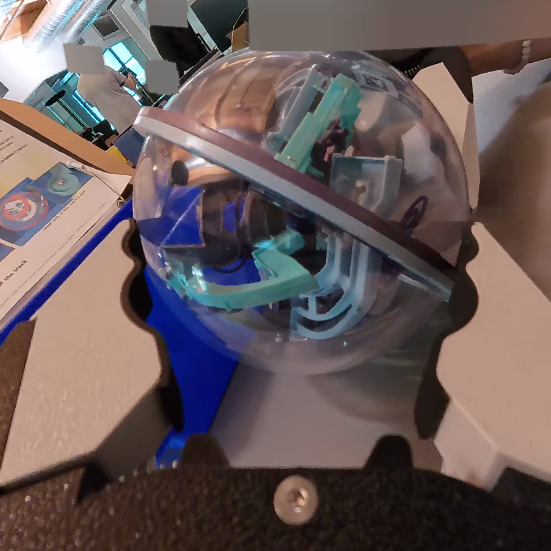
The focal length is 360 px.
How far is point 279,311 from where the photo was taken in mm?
129

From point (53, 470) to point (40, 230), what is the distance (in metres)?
0.419

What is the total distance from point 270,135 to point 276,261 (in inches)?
1.67

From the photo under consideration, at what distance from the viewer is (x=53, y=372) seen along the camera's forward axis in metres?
0.077

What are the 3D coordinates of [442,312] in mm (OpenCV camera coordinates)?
(92, 19, 194)

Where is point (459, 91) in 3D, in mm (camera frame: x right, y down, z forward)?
(103, -103, 188)

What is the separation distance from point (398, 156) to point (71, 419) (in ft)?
0.384

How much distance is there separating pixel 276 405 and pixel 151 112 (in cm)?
17.4

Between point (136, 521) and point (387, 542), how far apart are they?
0.033m

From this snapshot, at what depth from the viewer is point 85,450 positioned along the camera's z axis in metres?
0.064

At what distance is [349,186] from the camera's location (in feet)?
0.385

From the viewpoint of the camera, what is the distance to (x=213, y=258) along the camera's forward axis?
127mm

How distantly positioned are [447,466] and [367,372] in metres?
0.130

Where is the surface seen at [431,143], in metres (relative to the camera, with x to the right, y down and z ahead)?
(0.058, -0.049, 0.126)

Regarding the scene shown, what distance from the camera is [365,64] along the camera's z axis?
5.18 inches

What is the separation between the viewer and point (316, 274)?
12.0 cm

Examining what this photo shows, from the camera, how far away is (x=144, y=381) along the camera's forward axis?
7.4 centimetres

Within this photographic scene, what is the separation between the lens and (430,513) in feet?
0.164
